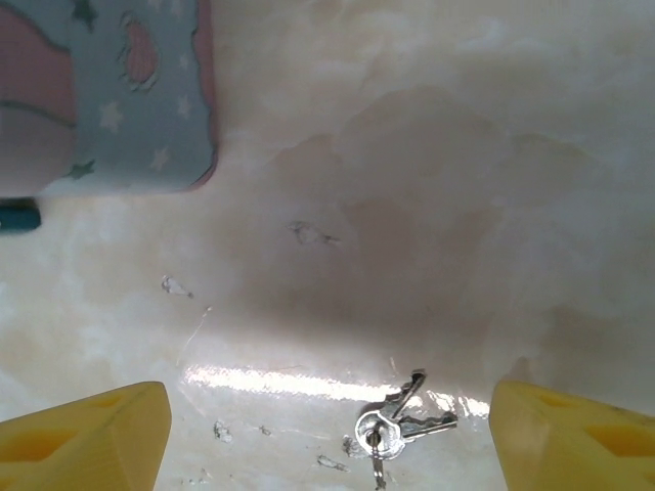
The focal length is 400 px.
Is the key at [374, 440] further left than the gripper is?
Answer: nope
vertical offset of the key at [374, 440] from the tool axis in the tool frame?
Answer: 0.040m down
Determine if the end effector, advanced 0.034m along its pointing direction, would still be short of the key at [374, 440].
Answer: nope
